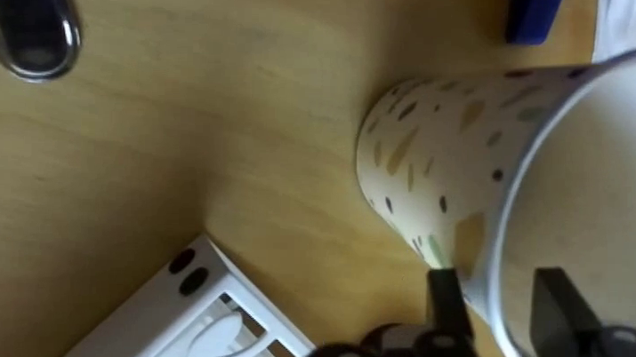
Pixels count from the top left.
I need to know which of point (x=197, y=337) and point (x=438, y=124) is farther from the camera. Of the two, point (x=197, y=337) and point (x=438, y=124), the farther is point (x=197, y=337).
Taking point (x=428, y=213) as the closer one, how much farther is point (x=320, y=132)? Behind point (x=428, y=213), at a greater camera distance, sits point (x=320, y=132), by 71mm.
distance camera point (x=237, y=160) Along the camera's viewing axis, point (x=237, y=160) is 233mm out.
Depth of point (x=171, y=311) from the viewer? Point (x=171, y=311) has a depth from the camera of 204mm.
